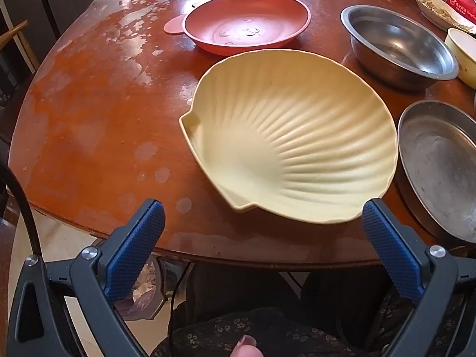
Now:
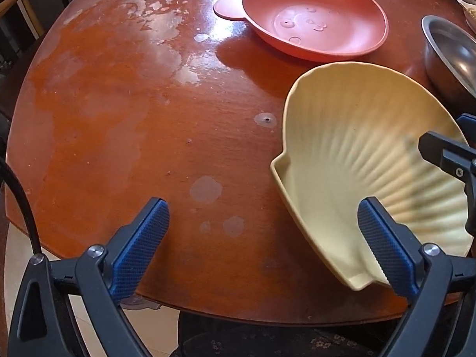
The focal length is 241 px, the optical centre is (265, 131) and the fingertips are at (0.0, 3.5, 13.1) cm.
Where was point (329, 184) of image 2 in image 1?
[237, 140]
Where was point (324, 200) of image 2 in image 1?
[231, 153]
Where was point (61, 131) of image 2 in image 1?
[52, 124]
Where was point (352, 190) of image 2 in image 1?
[259, 145]
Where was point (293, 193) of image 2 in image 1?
[199, 145]
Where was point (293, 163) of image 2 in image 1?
[203, 124]
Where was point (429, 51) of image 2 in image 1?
[349, 34]
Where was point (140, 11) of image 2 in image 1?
[115, 37]
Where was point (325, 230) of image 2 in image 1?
[227, 173]
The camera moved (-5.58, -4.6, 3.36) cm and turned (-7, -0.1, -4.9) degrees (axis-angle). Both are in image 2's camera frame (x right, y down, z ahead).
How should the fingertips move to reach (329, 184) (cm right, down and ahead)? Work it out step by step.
In image 1: (237, 140)
Lens distortion: small
Corrected for the turn = (237, 140) rotated by (7, 0.1, 4.9) degrees = (238, 108)
Parallax in x = 238 - 329 = -91 px
Pixels from centre = 238 - 265 = -27 px
Depth = (focal length · move right - pixels from centre · move ahead) / parallax = (241 · (-5.58) - (-27) · 3.36) / (-91) = (-1344.78 - (-90.72)) / (-91) = -1254.06 / (-91) = 13.8 cm
Right of the camera ≈ 3.8 cm
Down from the camera ≈ 3.1 cm
From the fingertips = (right, down, depth) - fingertips = (3.8, 3.1, 13.8) - (0.0, 3.5, 13.1) = (3.8, -0.4, 0.7) cm
Between the fingers? maybe
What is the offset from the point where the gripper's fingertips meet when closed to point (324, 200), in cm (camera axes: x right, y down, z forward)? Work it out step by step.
In image 1: (231, 153)
Lens distortion: small
Corrected for the turn = (231, 153) rotated by (7, 0.1, 4.9) degrees = (231, 121)
Parallax in x = 231 - 324 = -93 px
Pixels from centre = 231 - 265 = -34 px
Depth = (focal length · move right - pixels from centre · move ahead) / parallax = (241 · (-5.58) - (-34) · 3.36) / (-93) = (-1344.78 - (-114.24)) / (-93) = -1230.54 / (-93) = 13.2 cm
Right of the camera ≈ 3.4 cm
Down from the camera ≈ 4.0 cm
From the fingertips = (right, down, depth) - fingertips = (3.4, 4.0, 13.2) - (0.0, 3.5, 13.1) = (3.4, 0.5, 0.1) cm
Between the fingers? maybe
